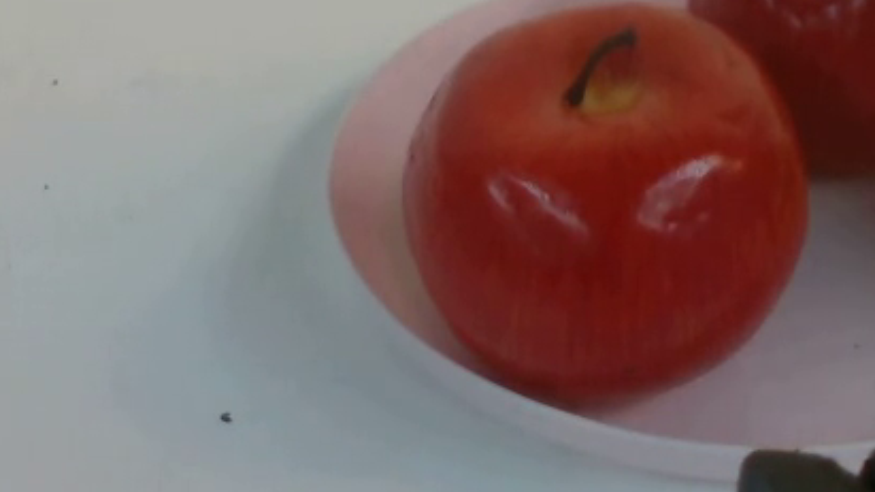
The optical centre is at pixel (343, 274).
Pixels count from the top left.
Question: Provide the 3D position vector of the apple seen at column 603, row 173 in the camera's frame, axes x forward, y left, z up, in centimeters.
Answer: (22.6, -4.6, 1.8)

